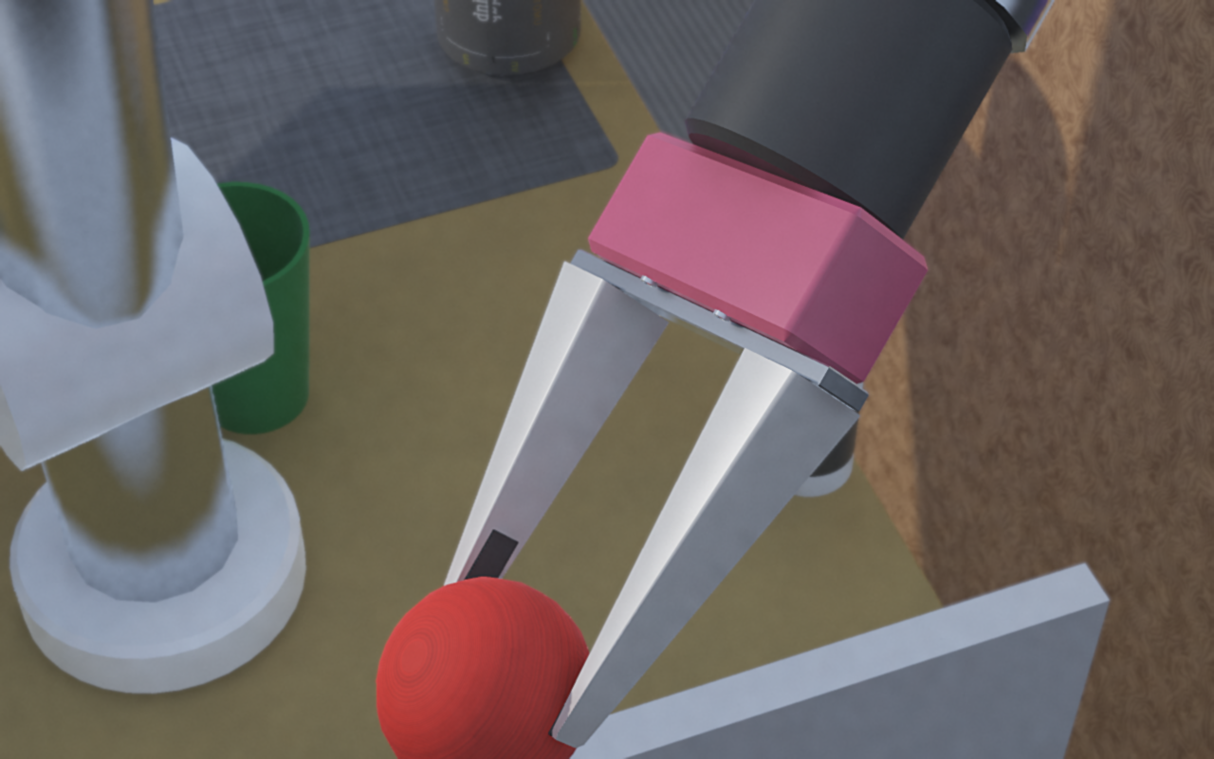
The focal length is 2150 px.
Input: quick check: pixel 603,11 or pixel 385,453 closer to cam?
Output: pixel 385,453
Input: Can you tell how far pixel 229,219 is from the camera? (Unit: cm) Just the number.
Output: 84.5
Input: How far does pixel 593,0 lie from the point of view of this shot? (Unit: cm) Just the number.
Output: 239.0
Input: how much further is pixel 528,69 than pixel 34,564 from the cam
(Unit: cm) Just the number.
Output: 27.5
